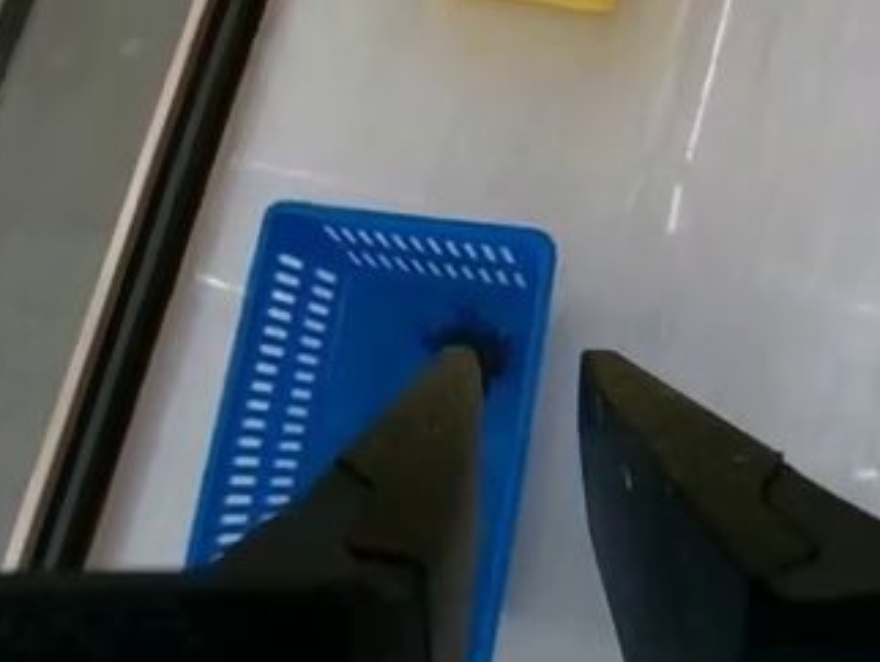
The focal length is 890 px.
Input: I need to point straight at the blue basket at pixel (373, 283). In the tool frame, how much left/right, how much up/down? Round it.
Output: Left: 4 cm, down: 9 cm.
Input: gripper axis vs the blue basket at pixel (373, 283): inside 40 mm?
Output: No.
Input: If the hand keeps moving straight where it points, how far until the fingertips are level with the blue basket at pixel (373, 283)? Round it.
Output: 25 cm.
